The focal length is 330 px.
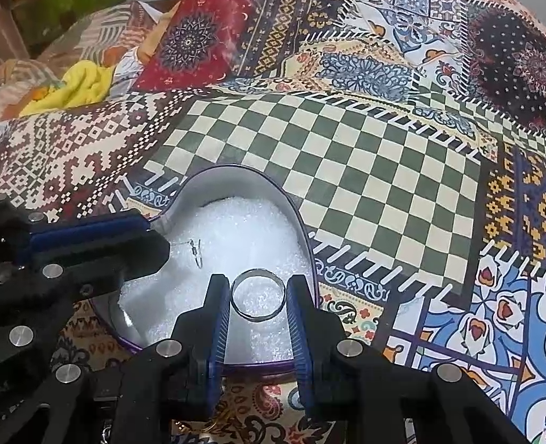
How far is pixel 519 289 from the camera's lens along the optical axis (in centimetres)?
14.7

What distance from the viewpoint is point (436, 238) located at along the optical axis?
16.8cm

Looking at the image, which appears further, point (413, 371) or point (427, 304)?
point (427, 304)

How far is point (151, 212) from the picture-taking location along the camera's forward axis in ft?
0.616

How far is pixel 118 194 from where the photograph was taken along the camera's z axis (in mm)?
194

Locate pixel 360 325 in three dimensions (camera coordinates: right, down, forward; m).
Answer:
(0.042, 0.049, 0.147)

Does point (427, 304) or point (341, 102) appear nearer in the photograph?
point (427, 304)

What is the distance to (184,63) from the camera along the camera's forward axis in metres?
0.453

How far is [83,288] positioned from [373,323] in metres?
0.124

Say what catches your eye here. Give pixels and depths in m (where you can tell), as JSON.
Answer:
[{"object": "silver ring", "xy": [256, 294]}, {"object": "earring", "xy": [195, 249], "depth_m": 0.149}, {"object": "patchwork bedspread", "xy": [369, 172], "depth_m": 0.188}, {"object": "heart-shaped purple tin", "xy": [242, 174], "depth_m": 0.160}]

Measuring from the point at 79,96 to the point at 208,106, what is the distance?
39.7cm

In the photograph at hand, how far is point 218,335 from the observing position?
0.287 ft

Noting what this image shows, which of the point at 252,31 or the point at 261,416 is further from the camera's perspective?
the point at 252,31

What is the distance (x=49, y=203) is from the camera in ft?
0.662

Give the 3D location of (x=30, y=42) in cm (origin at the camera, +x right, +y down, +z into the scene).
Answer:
(-124.1, -91.6, 116.2)

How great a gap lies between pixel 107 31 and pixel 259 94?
867 mm

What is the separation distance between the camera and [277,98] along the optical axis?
216 mm

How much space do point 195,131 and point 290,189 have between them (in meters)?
0.074
